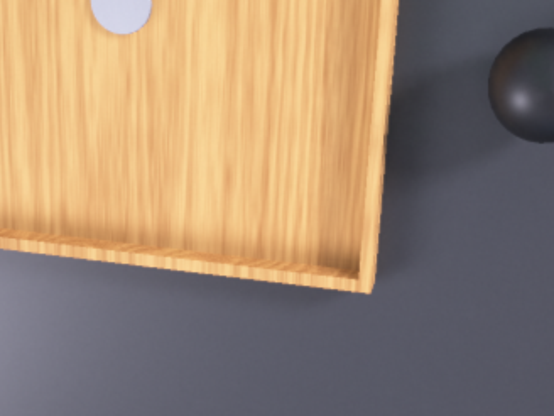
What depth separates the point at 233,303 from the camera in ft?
1.180

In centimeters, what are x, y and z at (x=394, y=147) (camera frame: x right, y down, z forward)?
(4.6, -2.3, 32.7)

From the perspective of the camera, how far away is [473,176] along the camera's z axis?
1.057 ft

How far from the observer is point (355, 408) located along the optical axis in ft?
1.180

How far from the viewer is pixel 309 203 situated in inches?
13.28

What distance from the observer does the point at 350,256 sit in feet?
1.112

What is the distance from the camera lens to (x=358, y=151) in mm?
327

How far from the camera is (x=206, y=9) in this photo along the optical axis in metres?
0.326

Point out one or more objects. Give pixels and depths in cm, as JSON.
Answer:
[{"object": "tray", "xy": [86, 109], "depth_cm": 34.8}, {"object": "coin", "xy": [120, 2], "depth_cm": 33.1}, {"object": "ball", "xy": [546, 85], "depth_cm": 26.9}]

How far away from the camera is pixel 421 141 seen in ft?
1.061

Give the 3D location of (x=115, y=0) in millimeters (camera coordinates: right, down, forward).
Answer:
(-61, -79, 332)
